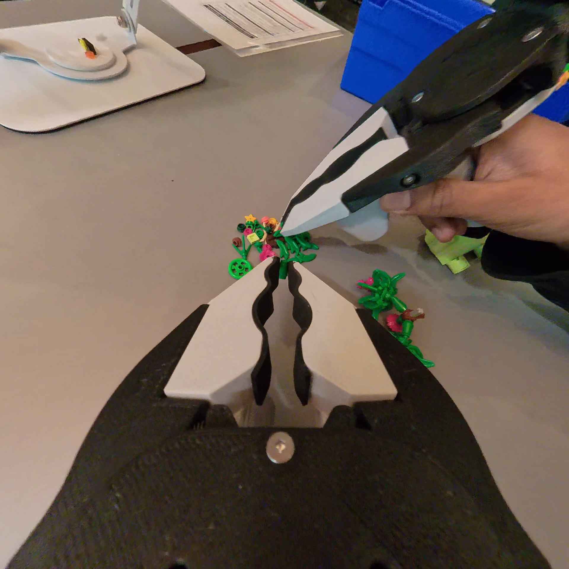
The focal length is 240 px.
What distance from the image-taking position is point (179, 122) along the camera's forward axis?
0.259m

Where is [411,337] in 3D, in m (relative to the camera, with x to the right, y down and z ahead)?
(0.106, 0.044, 0.199)

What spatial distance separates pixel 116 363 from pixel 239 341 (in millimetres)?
115

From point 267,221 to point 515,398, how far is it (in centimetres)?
25.2

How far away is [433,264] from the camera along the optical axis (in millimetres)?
243

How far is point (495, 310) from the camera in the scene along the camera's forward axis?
0.232 meters

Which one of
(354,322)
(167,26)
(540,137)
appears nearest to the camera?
(354,322)

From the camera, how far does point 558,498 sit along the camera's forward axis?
0.540 feet

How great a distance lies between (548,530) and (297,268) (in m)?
0.237

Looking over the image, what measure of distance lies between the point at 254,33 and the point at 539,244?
0.500 m

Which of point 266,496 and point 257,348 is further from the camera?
point 257,348

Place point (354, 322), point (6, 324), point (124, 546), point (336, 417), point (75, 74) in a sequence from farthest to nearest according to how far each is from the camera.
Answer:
point (75, 74) > point (6, 324) > point (354, 322) > point (336, 417) > point (124, 546)

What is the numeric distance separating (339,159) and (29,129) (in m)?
0.268

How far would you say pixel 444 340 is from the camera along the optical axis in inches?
8.06

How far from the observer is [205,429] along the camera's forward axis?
2.16 inches

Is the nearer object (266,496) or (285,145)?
(266,496)

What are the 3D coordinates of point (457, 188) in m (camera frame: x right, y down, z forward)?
(0.092, -0.051, 0.128)

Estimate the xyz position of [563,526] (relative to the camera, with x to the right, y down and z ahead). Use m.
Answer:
(0.184, 0.160, 0.157)

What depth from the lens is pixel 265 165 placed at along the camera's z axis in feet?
0.845

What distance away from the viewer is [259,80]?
1.097 ft

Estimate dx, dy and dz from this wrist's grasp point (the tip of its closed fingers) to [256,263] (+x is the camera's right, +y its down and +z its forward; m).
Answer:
(-0.023, -0.004, 0.048)

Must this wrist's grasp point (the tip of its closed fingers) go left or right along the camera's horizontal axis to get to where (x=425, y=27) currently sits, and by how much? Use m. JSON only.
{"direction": "right", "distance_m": 0.166}

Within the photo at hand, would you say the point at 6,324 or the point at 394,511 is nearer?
the point at 394,511

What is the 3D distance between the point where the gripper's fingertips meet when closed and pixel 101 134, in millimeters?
230

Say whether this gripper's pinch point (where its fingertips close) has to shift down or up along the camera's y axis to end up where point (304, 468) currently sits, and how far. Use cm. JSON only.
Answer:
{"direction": "down", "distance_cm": 5.1}

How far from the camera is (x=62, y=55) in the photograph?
0.249m

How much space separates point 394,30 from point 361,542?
0.456 metres
